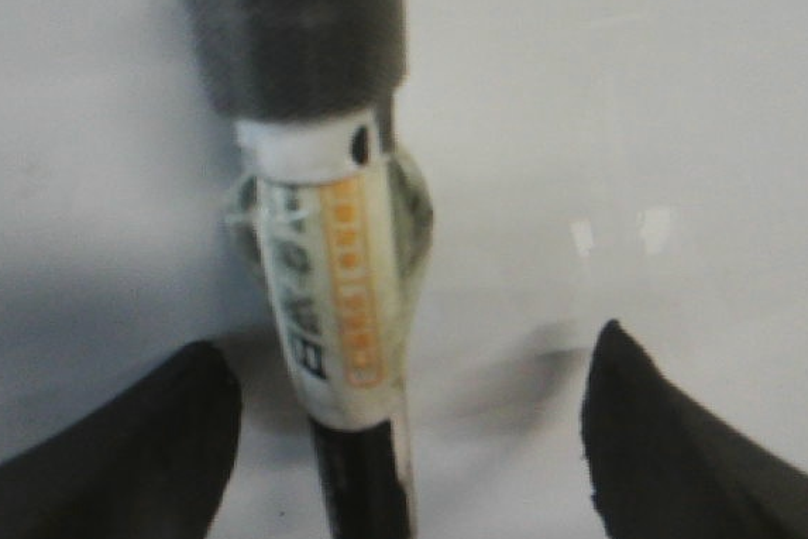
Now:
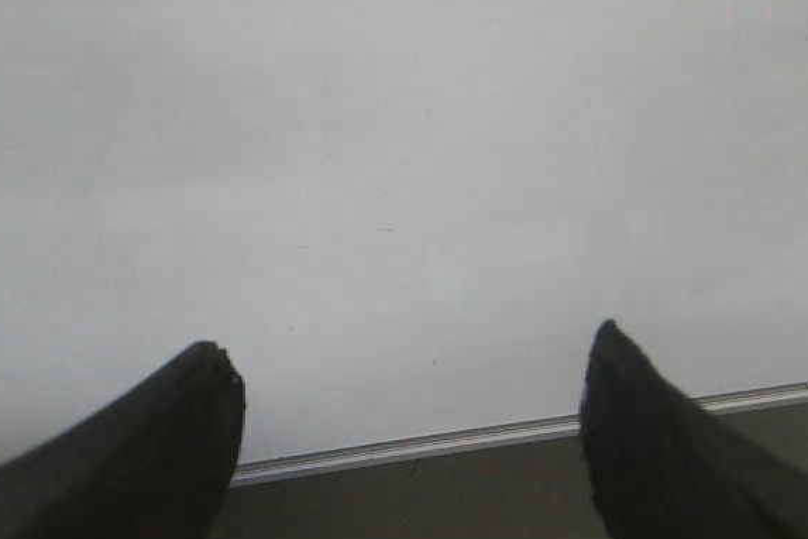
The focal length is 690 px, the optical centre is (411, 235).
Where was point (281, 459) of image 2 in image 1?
out of view
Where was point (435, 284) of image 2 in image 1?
out of view
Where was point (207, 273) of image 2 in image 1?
out of view
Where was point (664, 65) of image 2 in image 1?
out of view
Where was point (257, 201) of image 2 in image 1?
out of view
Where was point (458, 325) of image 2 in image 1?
out of view
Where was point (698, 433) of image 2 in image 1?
on the gripper
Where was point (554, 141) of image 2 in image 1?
hidden
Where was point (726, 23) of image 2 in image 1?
out of view
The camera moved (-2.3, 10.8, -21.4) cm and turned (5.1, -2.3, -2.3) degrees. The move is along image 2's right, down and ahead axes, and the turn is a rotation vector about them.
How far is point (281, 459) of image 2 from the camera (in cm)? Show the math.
Same point in image 1: out of view, so can't triangulate
Depth ~ 44.8 cm
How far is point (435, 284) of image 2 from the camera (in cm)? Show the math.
Same point in image 1: out of view, so can't triangulate
Depth ~ 39.5 cm
